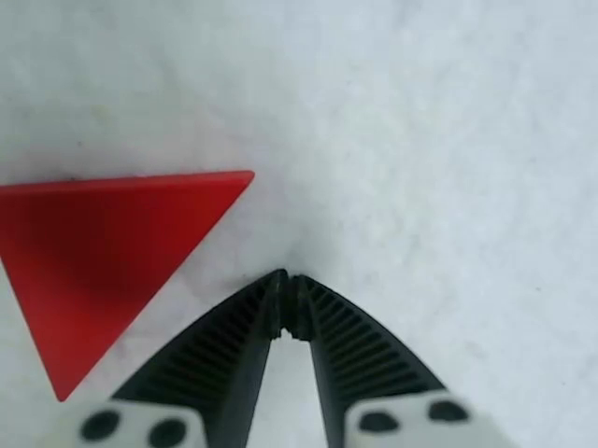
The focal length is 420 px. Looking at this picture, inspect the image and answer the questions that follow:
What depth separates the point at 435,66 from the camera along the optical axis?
0.092 metres

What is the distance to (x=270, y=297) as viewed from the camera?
10.5 centimetres

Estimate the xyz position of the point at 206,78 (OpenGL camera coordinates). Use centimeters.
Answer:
(-2.3, 3.3, -9.6)

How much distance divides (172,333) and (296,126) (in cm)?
7.2

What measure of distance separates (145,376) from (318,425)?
7.1cm

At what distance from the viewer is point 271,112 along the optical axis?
0.098 meters

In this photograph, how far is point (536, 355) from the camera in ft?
0.400

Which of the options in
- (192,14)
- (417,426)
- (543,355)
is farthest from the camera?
(543,355)

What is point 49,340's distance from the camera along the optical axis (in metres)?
0.124

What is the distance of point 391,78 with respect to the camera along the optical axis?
94 millimetres

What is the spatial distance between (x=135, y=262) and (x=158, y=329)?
24mm

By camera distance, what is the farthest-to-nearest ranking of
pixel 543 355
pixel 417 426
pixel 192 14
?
pixel 543 355
pixel 192 14
pixel 417 426

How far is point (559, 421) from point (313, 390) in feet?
0.254

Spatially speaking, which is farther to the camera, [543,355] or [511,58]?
[543,355]

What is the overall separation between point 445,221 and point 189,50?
2.87 inches

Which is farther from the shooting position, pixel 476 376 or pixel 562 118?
pixel 476 376

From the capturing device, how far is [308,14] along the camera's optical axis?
90 mm

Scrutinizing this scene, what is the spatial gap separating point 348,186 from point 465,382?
0.235 ft

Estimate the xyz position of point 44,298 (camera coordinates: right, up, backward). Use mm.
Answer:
(-73, -21, -117)

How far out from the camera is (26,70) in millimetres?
97

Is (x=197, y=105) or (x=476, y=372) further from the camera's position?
(x=476, y=372)

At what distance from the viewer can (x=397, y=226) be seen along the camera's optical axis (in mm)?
108

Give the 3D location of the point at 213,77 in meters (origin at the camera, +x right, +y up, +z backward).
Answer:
(-0.022, 0.033, -0.095)
